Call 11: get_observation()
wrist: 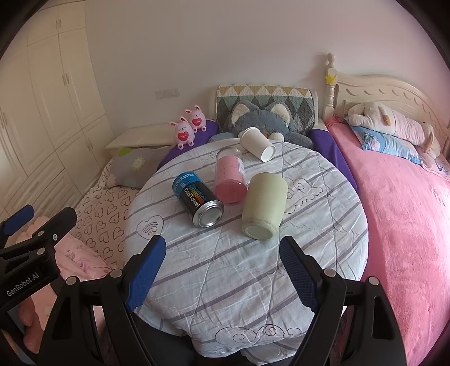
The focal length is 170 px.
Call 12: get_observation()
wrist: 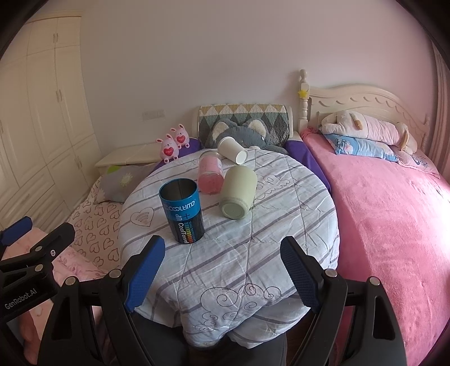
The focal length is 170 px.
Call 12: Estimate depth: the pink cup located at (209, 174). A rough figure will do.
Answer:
I'd estimate 41 cm.
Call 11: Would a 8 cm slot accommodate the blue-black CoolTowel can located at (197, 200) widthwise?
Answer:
yes
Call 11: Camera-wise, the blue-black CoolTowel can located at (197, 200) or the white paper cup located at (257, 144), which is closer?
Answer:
the blue-black CoolTowel can
